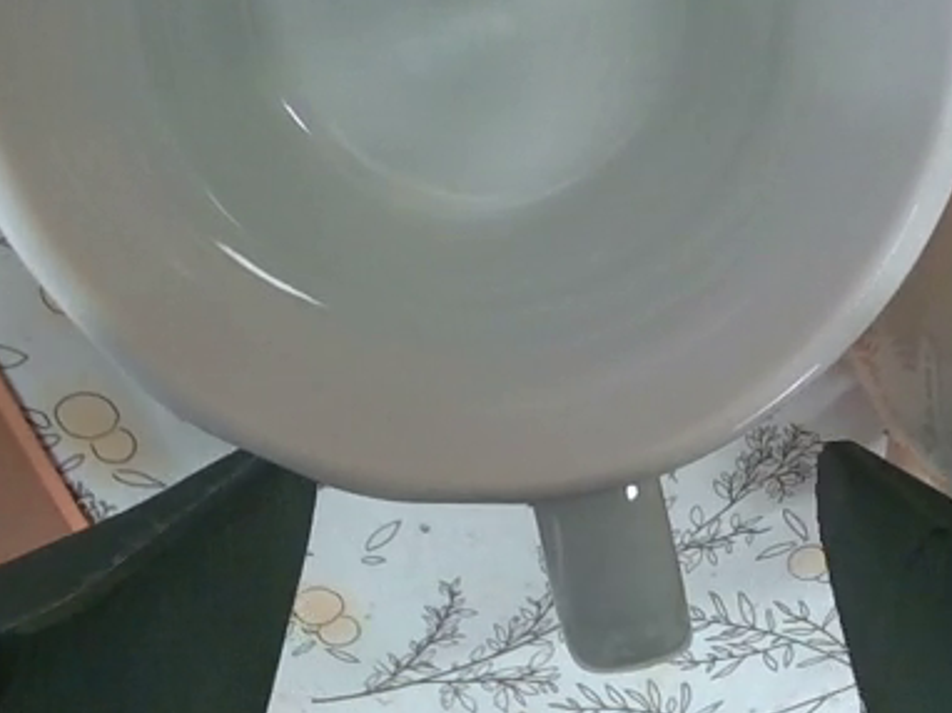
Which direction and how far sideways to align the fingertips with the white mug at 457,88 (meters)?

Left by 0.017 m.

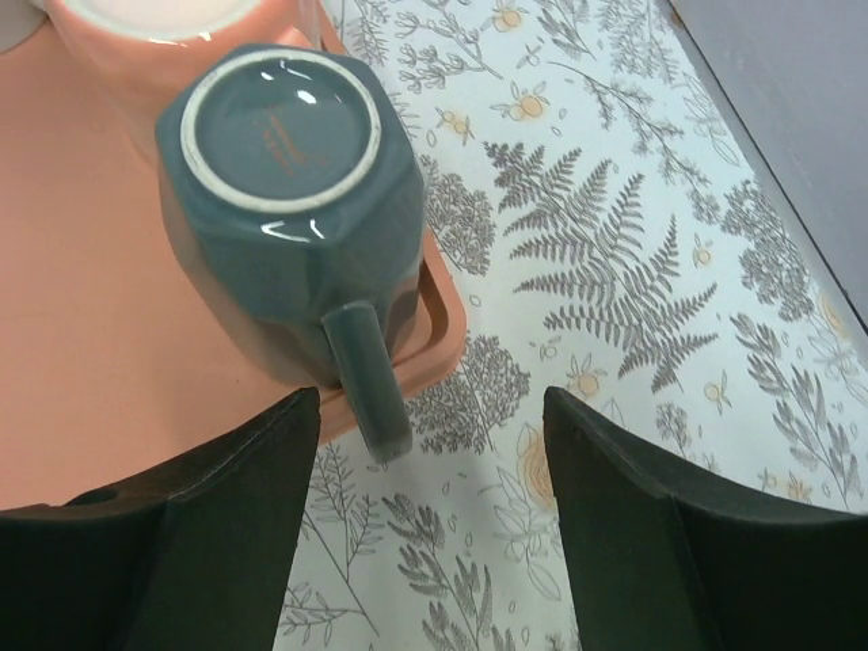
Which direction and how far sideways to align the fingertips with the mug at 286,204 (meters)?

Left by 0.032 m.

